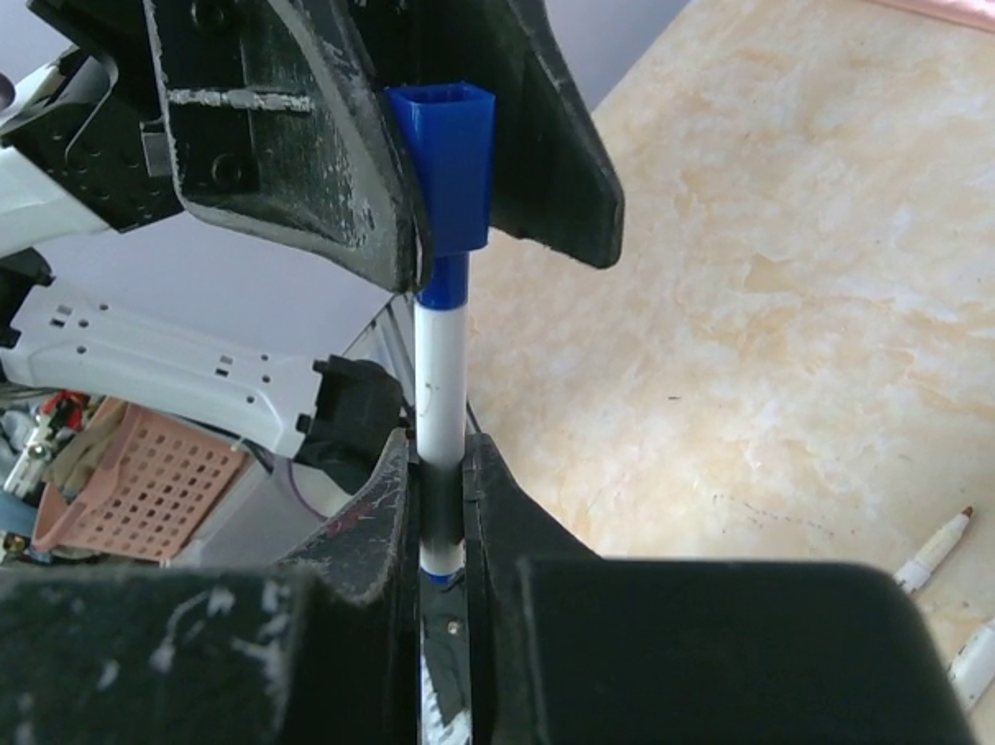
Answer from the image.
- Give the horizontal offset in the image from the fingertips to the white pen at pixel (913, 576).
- It comes to 20.0cm right.
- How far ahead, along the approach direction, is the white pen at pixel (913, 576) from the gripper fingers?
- 2.5cm along the approach axis.
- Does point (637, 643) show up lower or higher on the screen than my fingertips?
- Point (637, 643) is lower in the photo.
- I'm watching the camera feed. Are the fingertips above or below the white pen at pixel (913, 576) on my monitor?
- The fingertips appear above the white pen at pixel (913, 576) in the picture.
